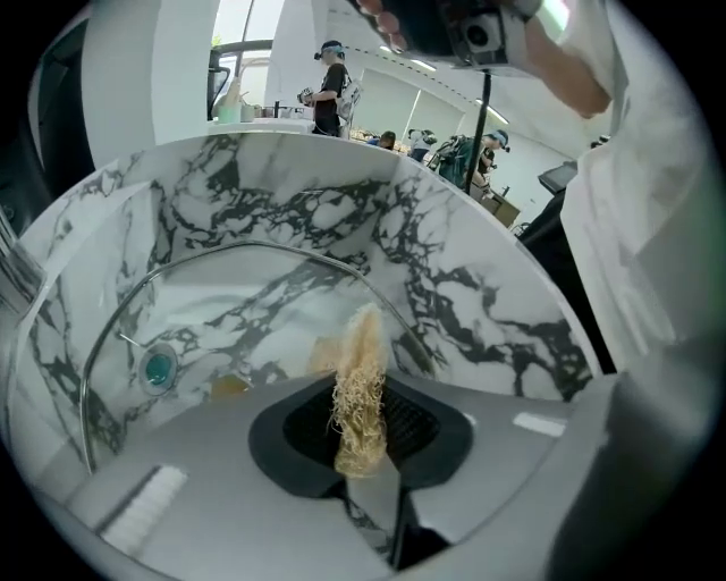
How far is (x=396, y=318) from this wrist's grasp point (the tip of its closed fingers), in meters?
0.091

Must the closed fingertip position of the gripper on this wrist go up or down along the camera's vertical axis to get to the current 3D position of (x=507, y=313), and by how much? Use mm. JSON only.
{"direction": "up", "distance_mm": 39}

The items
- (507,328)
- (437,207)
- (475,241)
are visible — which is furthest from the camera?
(437,207)

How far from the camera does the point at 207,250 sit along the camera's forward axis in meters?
0.224

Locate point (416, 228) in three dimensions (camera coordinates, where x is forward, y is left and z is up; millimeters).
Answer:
(158, -58, 58)

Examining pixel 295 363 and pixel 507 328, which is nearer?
pixel 507 328

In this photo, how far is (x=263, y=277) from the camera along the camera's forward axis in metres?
0.217

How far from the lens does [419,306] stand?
152mm

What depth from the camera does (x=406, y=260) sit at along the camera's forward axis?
175 millimetres

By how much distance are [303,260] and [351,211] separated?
0.102 meters

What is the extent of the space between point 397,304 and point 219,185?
0.268 meters

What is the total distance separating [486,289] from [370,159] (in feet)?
0.636

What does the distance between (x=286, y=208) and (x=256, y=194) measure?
1.70 inches

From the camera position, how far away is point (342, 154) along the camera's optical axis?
0.566 ft

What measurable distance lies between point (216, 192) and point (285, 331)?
0.668ft

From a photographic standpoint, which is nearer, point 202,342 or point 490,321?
point 490,321

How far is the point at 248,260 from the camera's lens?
22.9cm

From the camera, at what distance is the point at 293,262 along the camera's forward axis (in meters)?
0.245

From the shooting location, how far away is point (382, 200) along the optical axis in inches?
8.97

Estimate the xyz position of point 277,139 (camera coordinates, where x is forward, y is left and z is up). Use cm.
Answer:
(14.3, 8.9, 16.5)

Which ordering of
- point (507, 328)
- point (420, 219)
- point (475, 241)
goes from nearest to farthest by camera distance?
point (507, 328)
point (475, 241)
point (420, 219)

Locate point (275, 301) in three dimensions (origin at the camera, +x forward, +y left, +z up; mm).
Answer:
(201, 103, -17)

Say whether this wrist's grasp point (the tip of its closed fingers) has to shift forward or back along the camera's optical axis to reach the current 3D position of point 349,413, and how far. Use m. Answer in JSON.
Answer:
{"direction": "back", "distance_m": 0.029}

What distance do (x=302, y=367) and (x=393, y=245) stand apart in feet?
0.563

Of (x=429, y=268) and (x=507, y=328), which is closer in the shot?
(x=507, y=328)

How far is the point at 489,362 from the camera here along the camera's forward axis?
83mm

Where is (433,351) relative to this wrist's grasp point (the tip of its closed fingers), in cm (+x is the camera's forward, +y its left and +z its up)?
(2.1, -5.5, 0.0)
